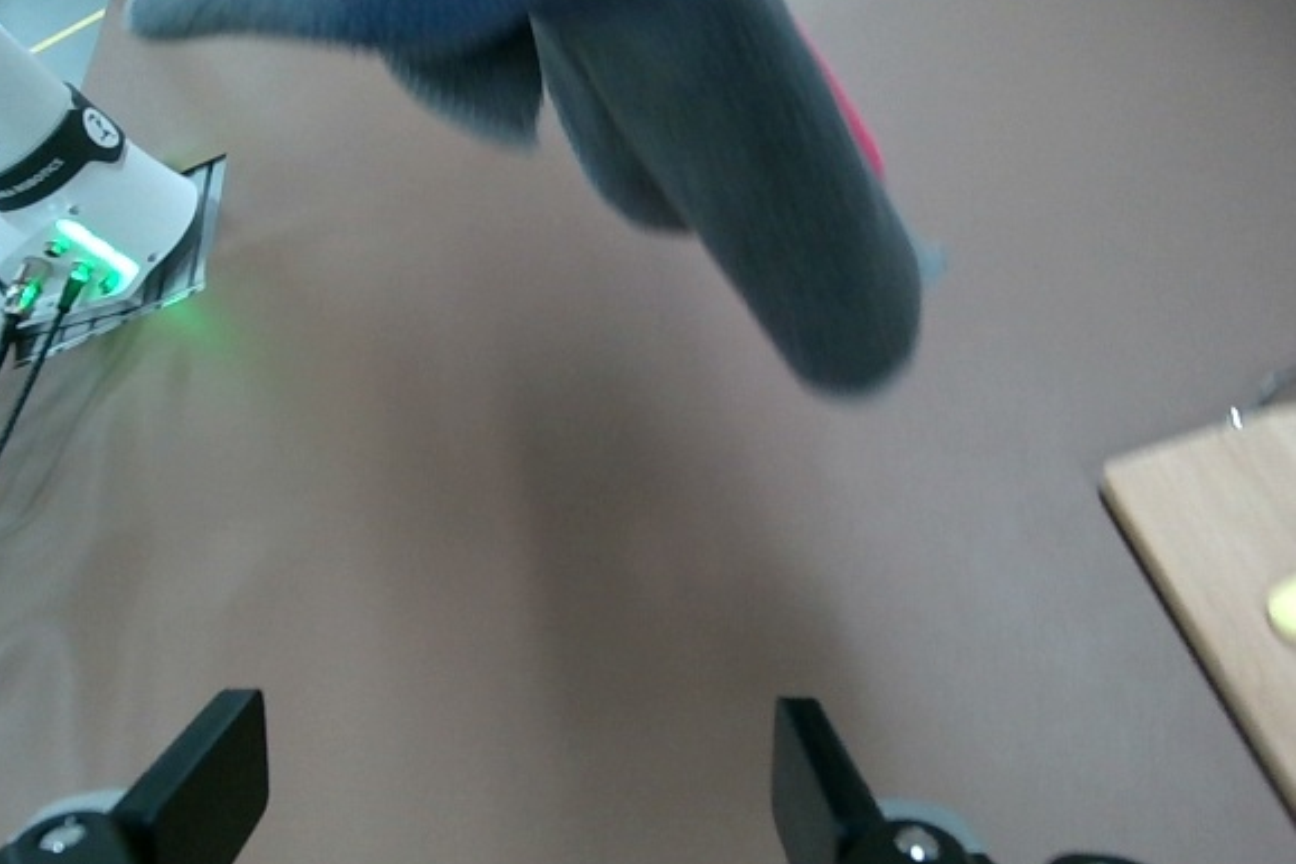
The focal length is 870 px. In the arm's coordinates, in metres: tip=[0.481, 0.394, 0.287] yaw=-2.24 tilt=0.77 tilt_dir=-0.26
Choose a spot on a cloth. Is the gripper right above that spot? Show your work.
Cloth: at (623, 83)
Where the gripper would land: (791, 853)
Offset right in the image ≈ 0.034 m (as if seen from straight overhead; perspective puts the point's pixel left of the landing spot)
Offset up in the image ≈ 0.134 m
Image right, in the arm's axes = (cos(yaw), sin(yaw)) = (cos(-2.24), sin(-2.24)) = (-0.620, -0.784)
Image up, in the arm's axes = (-sin(yaw), cos(yaw)) = (0.784, -0.620)
Move = offset right · image right + offset up · image up = 0.034 · (-0.620, -0.784) + 0.134 · (0.784, -0.620) = (0.084, -0.110) m
Goal = tip + move = (0.481, 0.394) + (0.084, -0.110) = (0.565, 0.284) m
Length of the move = √(0.084² + (-0.110)²) = 0.138 m
Lined up (within 0.02 m)? 0.138 ≥ 0.02, so no
